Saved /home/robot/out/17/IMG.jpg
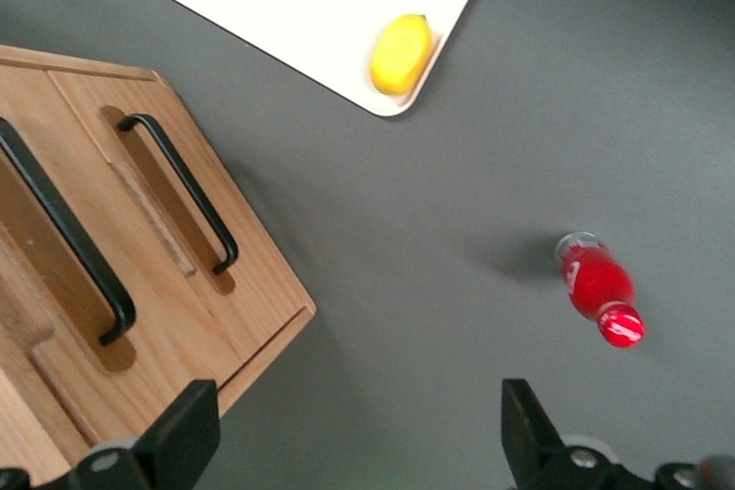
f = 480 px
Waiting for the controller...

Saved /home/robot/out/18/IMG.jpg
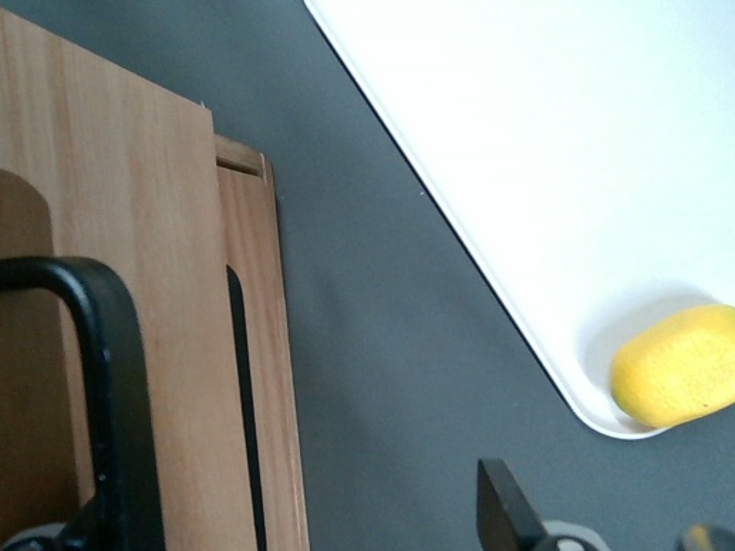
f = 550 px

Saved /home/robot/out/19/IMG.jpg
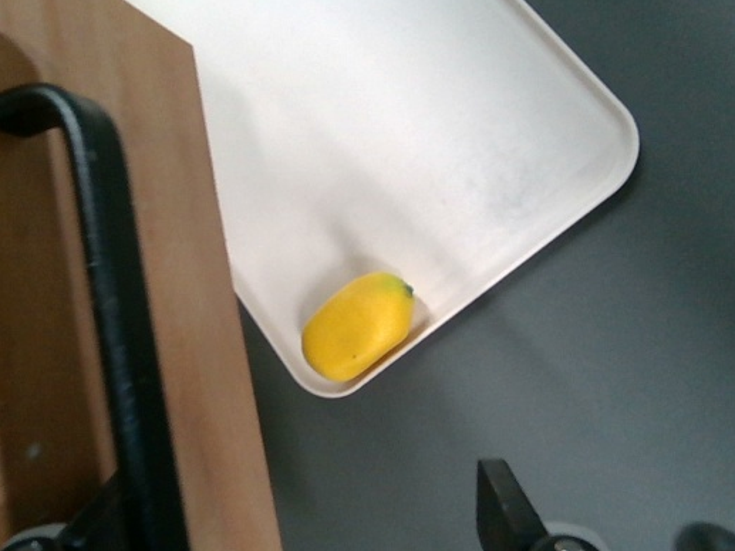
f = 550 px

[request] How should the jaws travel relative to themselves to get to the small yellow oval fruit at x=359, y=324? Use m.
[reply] right: 0.017 m, up: 0.005 m, forward: 0.176 m
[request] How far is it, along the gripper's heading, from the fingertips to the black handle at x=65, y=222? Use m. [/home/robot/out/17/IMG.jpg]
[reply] 0.154 m
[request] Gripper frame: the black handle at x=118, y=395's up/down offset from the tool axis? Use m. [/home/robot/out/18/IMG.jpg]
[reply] up: 0.035 m
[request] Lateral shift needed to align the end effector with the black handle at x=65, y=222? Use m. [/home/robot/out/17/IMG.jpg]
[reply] left: 0.194 m
